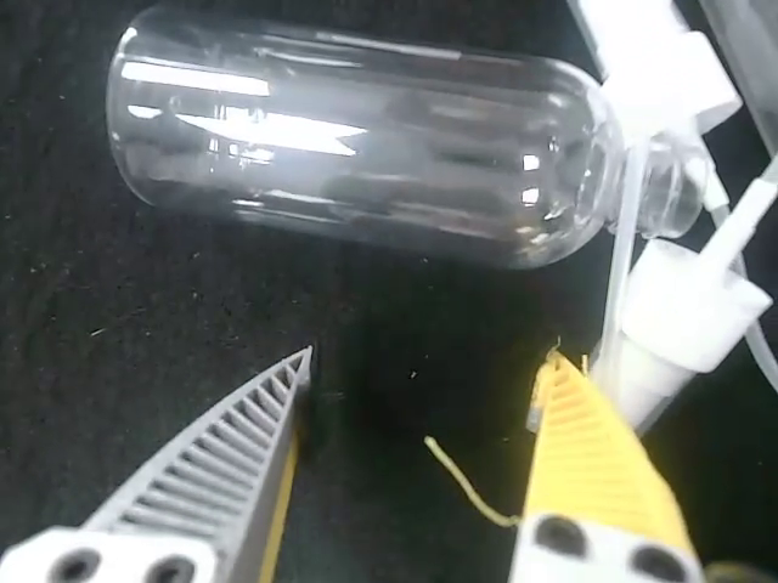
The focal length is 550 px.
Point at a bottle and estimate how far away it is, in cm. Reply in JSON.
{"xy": [474, 157], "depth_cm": 10.5}
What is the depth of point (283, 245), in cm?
14.3
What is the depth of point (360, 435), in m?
0.136
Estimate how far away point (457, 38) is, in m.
0.139
